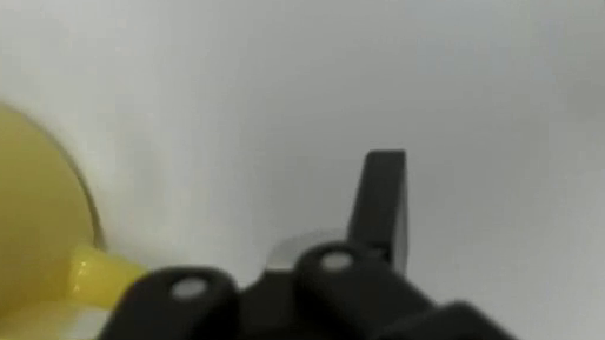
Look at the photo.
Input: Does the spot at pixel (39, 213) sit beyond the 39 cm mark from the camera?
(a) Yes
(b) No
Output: b
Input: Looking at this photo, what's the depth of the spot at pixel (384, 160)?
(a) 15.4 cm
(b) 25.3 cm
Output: a
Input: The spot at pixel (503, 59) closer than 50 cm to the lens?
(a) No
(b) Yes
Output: b
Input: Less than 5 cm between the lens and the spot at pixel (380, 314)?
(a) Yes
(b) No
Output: b
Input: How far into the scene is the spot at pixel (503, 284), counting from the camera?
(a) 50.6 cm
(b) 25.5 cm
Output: b
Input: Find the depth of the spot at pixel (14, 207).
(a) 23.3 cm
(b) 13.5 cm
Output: a
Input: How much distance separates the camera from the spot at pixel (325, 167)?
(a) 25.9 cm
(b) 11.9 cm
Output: a
